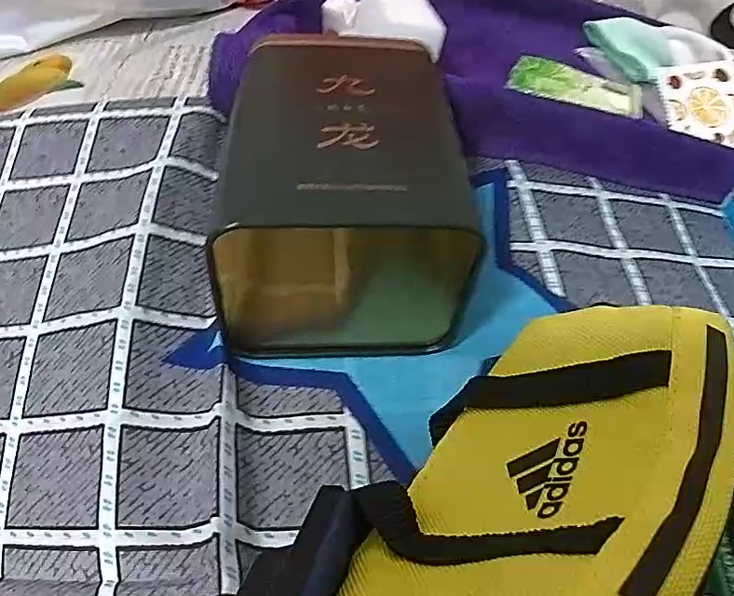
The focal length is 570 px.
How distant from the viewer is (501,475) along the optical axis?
0.106 meters

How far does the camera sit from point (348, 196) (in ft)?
0.519

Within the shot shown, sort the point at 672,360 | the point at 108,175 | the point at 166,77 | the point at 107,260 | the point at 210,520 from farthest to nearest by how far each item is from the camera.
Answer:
the point at 166,77
the point at 108,175
the point at 107,260
the point at 210,520
the point at 672,360

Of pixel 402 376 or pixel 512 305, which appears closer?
pixel 402 376

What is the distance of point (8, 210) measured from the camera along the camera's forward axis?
0.225m

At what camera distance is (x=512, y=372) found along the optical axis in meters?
0.136

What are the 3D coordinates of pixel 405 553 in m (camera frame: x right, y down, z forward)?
(0.006, 0.043, 0.089)

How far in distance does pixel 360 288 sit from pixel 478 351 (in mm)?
55

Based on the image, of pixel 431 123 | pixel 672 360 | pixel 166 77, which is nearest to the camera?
pixel 672 360

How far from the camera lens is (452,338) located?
0.649 feet

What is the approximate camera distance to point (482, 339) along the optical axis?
8.05 inches

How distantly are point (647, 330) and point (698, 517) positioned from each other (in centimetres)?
5.6

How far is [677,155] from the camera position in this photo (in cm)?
25.9

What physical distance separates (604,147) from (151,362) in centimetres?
22.8

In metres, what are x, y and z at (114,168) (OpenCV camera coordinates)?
(-0.117, -0.061, 0.241)

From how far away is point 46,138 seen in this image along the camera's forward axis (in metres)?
0.245

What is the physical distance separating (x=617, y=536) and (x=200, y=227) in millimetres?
196

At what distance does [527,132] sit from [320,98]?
0.119 metres

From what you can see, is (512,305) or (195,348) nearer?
(195,348)

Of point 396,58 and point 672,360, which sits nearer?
point 672,360

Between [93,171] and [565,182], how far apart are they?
0.226 meters

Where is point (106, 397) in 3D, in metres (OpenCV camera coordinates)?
(-0.087, 0.030, 0.175)

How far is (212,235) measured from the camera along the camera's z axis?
15.2 centimetres
